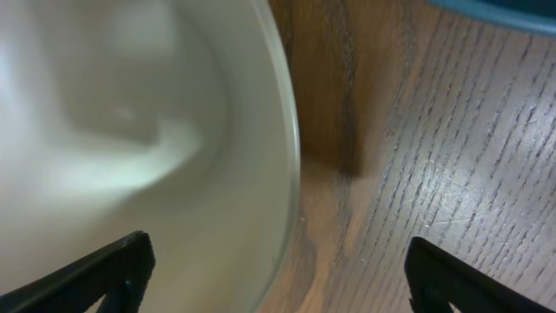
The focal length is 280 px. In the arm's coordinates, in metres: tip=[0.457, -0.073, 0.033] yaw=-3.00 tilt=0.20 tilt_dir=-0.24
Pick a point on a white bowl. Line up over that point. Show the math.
White bowl: pixel (149, 146)
Where the gripper would land: (292, 197)
Offset right in the picture ≈ -0.068 m
Offset up in the picture ≈ 0.023 m
Picture right, in the arm's axes = (cos(yaw), sin(yaw)) = (cos(-3.00), sin(-3.00)) = (-0.990, -0.141)
Picture up, in the arm's axes = (-sin(yaw), cos(yaw)) = (0.141, -0.990)
Move = offset right × picture right + offset up × picture up = -0.068 × (-0.990, -0.141) + 0.023 × (0.141, -0.990) = (0.071, -0.013) m
Target = tip + move = (0.457, -0.073) + (0.071, -0.013) = (0.528, -0.086) m
Length of the move = √(0.071² + (-0.013)²) = 0.072 m
Lined up before the move (within 0.02 m)? 0.072 ≥ 0.02, so no
